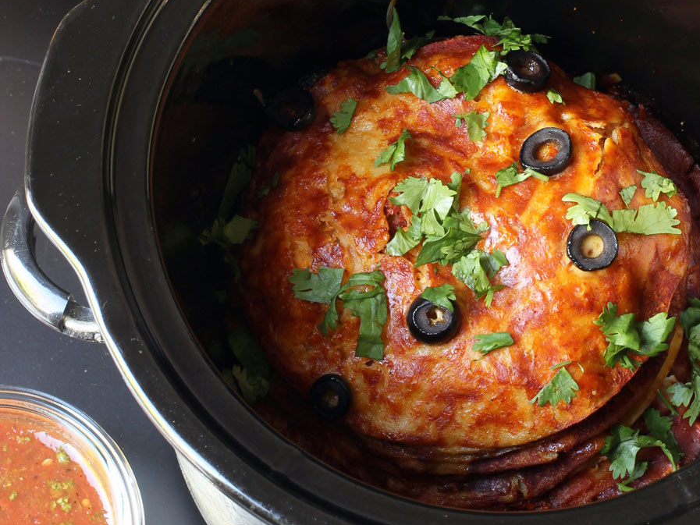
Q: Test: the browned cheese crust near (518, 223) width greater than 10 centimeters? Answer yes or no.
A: Yes.
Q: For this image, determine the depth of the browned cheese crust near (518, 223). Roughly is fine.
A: Roughly 49 centimeters.
